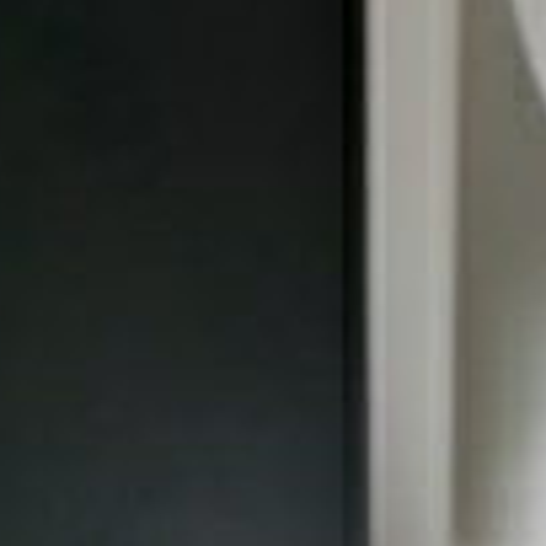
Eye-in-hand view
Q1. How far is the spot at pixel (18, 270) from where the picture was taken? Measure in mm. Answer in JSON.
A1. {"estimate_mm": 106}

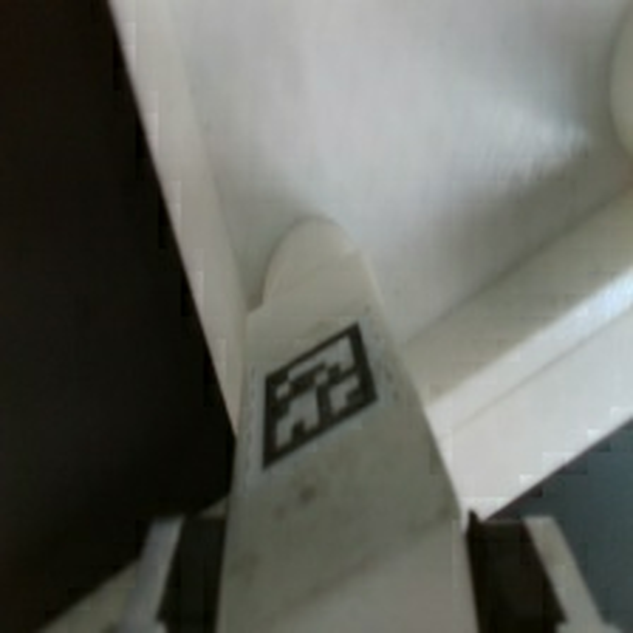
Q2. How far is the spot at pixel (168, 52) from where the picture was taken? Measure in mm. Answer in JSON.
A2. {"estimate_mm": 115}

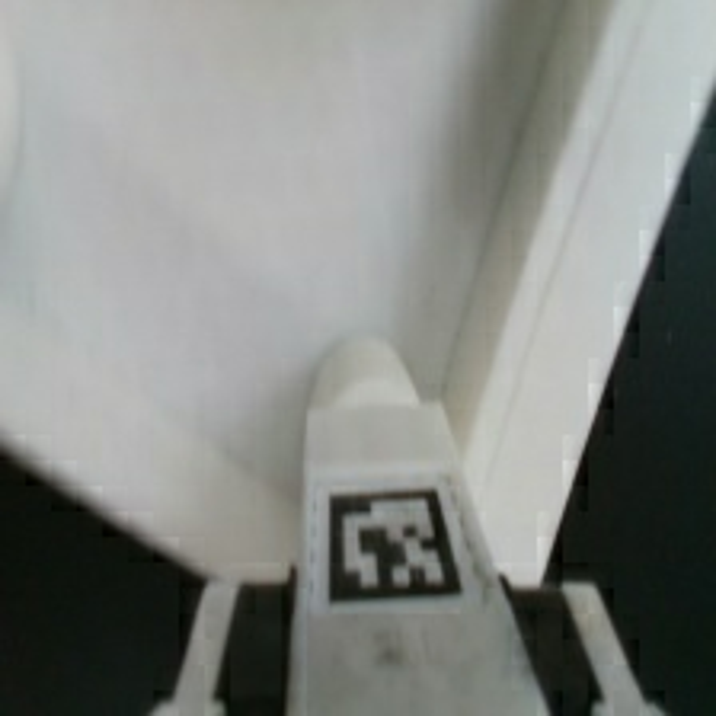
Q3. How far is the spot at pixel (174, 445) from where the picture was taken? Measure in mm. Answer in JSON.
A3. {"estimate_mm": 135}

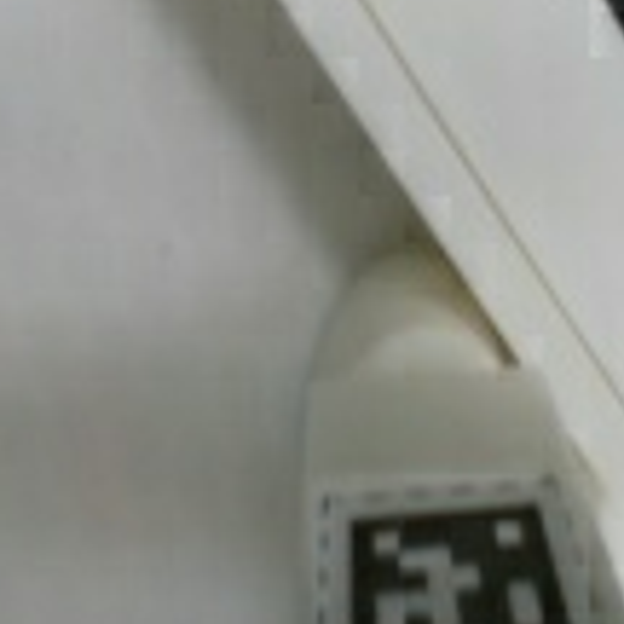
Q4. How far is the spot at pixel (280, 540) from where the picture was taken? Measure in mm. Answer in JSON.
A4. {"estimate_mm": 153}

